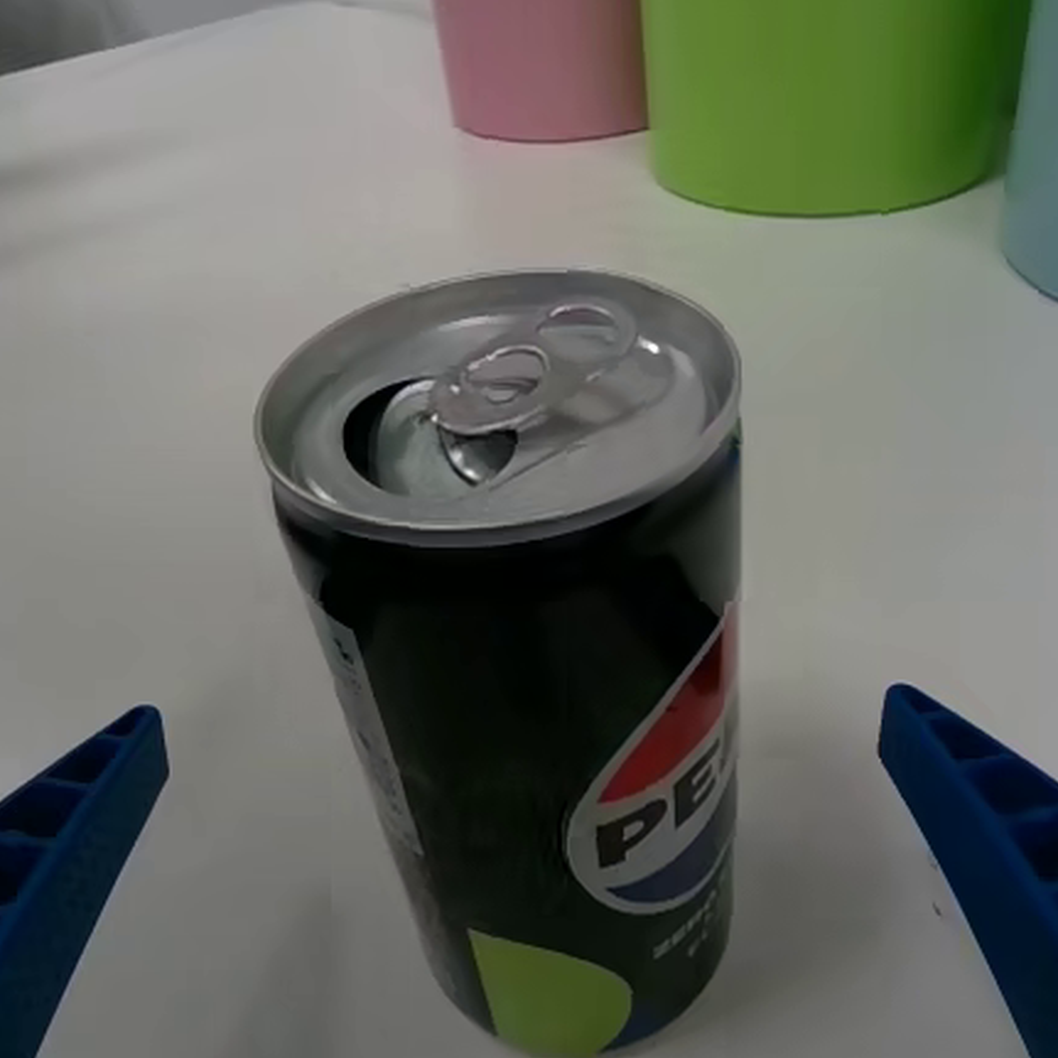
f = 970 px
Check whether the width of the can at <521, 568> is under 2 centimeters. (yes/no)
no

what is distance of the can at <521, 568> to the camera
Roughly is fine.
0.09 meters from the camera.

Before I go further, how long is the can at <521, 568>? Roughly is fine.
Somewhere around 0.11 meters.

